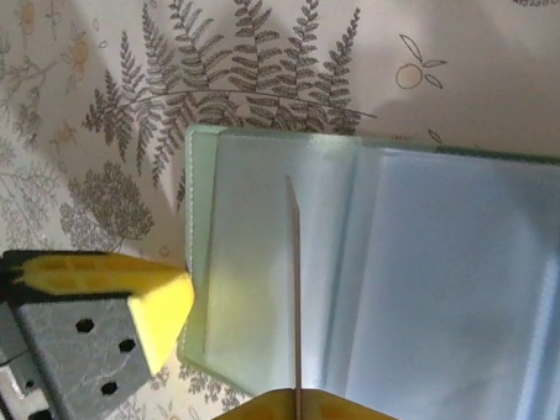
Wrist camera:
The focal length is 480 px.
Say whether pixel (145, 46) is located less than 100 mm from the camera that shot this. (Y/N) N.
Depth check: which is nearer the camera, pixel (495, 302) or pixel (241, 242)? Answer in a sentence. It looks like pixel (495, 302) is nearer.
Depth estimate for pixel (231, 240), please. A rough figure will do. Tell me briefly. Maybe 192 mm.
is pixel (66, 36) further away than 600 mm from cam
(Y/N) N.
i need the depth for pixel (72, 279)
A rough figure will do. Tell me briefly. Roughly 174 mm from the viewpoint.
